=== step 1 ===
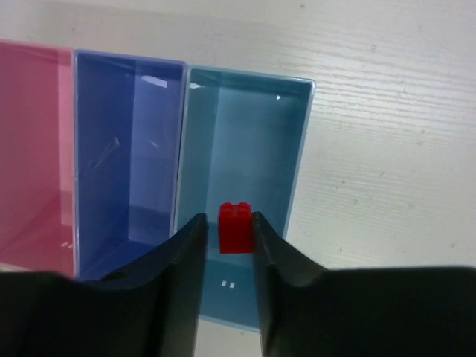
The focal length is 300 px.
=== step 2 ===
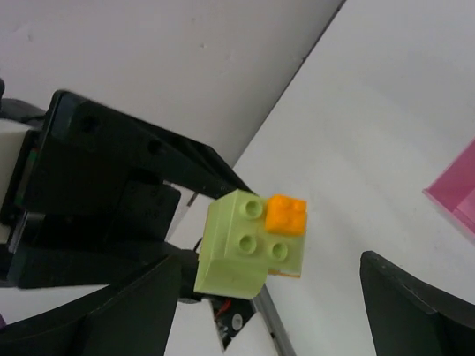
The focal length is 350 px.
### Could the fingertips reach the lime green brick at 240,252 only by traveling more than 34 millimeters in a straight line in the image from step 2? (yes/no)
No

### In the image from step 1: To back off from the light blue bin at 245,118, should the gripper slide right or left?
left

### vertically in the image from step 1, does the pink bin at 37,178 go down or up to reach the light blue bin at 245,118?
up

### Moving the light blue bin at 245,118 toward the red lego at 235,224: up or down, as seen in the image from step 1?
down

